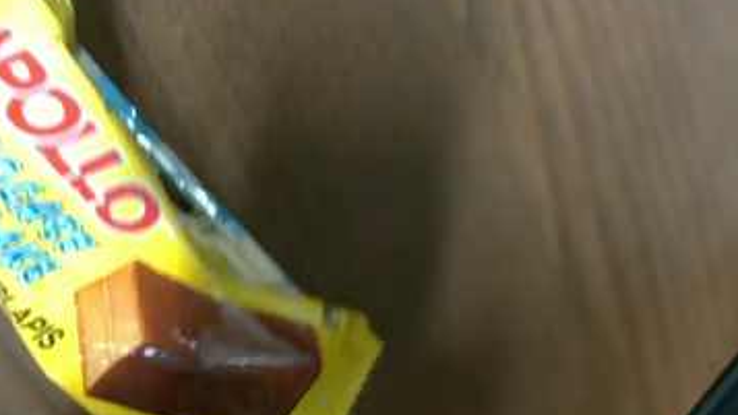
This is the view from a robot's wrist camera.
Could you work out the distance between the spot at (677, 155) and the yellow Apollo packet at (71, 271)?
I get 199 mm.
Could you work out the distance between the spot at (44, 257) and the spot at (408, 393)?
I get 96 mm.
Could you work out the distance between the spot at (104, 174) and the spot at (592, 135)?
I get 151 mm.
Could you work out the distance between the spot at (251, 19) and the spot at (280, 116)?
I get 22 mm.
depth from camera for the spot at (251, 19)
Its depth is about 149 mm.
